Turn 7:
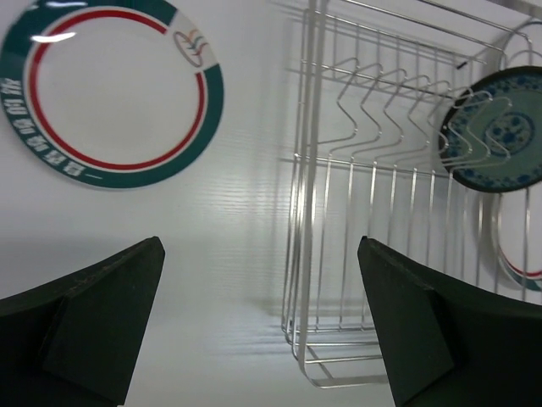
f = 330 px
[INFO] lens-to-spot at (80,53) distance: 31.6 cm.
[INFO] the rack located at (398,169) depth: 43.3 cm.
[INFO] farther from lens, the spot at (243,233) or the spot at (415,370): The spot at (243,233).
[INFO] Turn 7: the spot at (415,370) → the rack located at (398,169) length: 37.4 cm.
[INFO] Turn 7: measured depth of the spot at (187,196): 35.0 cm.
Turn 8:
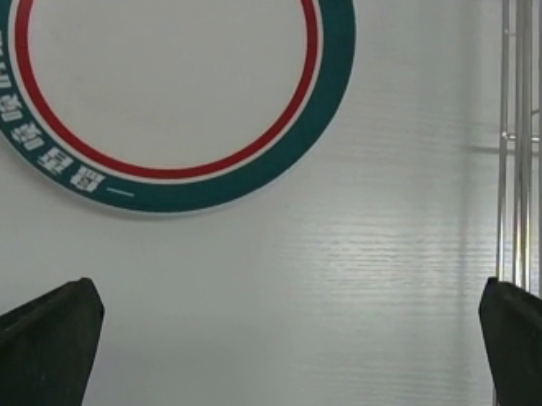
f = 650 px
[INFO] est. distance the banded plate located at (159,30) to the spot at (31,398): 27.2 cm.
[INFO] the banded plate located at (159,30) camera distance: 35.5 cm.
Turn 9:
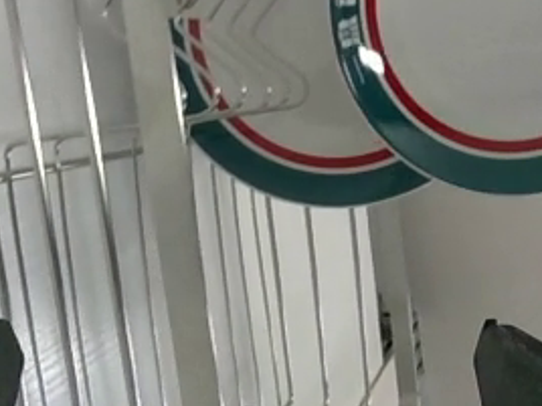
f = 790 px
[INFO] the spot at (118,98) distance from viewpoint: 41.3 cm.
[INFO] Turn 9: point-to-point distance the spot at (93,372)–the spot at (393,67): 20.7 cm.
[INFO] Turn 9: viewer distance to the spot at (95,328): 37.7 cm.
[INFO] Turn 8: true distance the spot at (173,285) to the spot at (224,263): 2.9 cm.
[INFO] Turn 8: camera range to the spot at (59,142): 33.6 cm.
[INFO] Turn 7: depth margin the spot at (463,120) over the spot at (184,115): 9.0 cm.
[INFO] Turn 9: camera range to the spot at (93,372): 37.2 cm.
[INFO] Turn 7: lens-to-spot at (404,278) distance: 9.8 cm.
